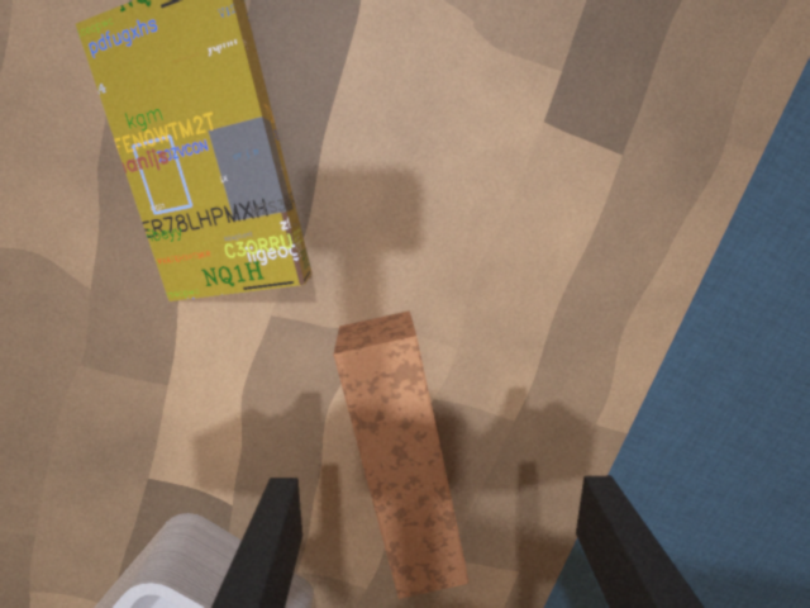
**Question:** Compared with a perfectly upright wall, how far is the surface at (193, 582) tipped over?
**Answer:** 0 degrees

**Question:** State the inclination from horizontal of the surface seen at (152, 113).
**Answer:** 21 degrees

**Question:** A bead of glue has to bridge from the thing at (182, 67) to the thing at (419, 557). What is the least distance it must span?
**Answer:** 2.1 cm

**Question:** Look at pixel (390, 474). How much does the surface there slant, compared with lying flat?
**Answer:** 0 degrees

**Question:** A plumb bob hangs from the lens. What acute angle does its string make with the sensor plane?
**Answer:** 74 degrees

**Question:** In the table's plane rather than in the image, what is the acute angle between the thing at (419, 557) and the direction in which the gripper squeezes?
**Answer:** 78 degrees

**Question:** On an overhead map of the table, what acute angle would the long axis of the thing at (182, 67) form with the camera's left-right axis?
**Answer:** 79 degrees

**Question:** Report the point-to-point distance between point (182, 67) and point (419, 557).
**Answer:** 17.2 cm

